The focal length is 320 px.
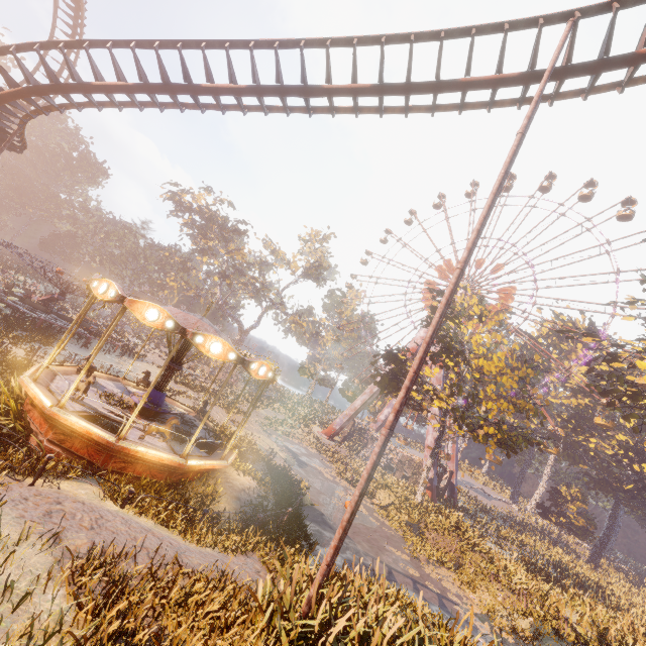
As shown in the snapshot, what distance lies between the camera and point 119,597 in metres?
4.54

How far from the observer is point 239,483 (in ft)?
38.8

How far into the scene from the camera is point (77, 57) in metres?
28.8

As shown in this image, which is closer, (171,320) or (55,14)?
(171,320)

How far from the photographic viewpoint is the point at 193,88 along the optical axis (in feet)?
39.1

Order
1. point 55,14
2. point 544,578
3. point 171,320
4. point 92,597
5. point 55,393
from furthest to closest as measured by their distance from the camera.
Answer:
point 55,14 → point 544,578 → point 55,393 → point 171,320 → point 92,597

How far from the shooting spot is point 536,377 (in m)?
27.7

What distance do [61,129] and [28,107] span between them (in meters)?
66.6

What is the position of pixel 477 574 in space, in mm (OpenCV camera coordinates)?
(8709, 14156, 18156)

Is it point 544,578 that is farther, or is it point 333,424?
point 333,424

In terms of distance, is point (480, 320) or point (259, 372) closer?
point (259, 372)

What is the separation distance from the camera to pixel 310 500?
17859 millimetres

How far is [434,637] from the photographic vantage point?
6934mm

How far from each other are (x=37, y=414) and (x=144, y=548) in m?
6.18

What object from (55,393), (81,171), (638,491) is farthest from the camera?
(81,171)

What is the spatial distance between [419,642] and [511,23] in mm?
15992

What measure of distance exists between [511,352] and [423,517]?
46.7 ft

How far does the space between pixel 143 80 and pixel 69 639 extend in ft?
52.2

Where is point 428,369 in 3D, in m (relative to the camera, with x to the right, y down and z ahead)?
(8.70, 3.87, 26.66)

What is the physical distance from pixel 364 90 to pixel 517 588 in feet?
80.3

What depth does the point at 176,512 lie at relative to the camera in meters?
9.21

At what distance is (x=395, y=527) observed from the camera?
21.2m

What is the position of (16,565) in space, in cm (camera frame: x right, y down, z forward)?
(-424, 336, 447)
